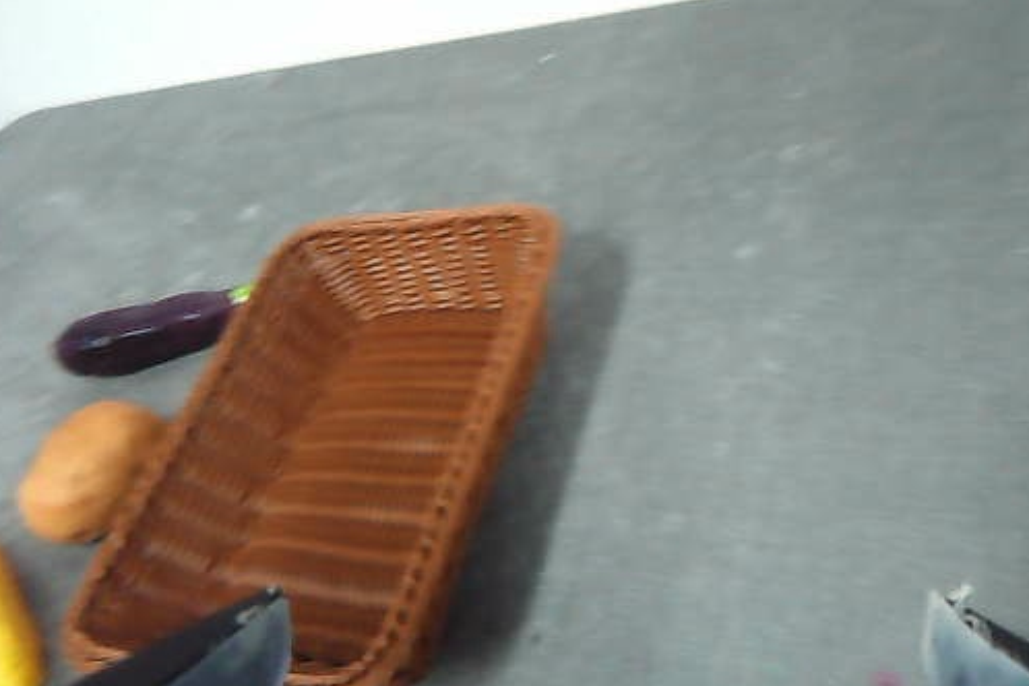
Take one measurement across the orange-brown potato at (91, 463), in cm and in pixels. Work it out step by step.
Physical size ≈ 8.8 cm
Opposite edges: (41, 537), (132, 404)
Size in the image = √((132 - 41)² + (537 - 404)²) = 161 px
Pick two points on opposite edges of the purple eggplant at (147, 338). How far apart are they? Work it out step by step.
Physical size ≈ 4.1 cm
Opposite edges: (140, 304), (154, 367)
Size in the image = √((154 - 140)² + (367 - 304)²) = 65 px
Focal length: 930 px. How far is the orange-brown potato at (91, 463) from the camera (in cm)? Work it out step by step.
Depth = focal length × physical size / size in the image = 930 × 8.8 / 161 = 50.8 cm
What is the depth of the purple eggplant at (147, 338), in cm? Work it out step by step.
Depth = focal length × physical size / size in the image = 930 × 4.1 / 65 = 58.7 cm
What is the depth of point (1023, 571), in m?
0.381
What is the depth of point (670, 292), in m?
0.534
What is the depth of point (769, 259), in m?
0.526
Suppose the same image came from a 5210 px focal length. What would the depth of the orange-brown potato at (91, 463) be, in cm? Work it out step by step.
Depth = focal length × physical size / size in the image = 5210 × 8.8 / 161 = 284.8 cm
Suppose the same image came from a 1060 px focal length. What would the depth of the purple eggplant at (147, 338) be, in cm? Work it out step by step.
Depth = focal length × physical size / size in the image = 1060 × 4.1 / 65 = 66.9 cm
